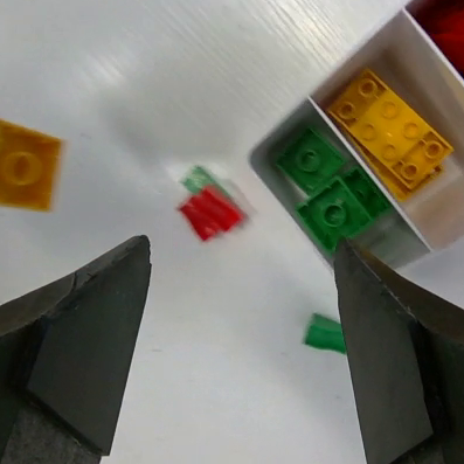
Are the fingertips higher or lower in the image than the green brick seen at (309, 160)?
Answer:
lower
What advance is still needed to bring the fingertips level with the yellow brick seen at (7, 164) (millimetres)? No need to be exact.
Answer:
36 millimeters
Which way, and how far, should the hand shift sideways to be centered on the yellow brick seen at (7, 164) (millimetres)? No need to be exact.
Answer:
90 millimeters to the left
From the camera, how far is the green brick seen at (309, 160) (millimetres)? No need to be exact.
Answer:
282 millimeters
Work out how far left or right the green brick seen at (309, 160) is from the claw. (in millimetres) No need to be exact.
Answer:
36 millimeters to the right
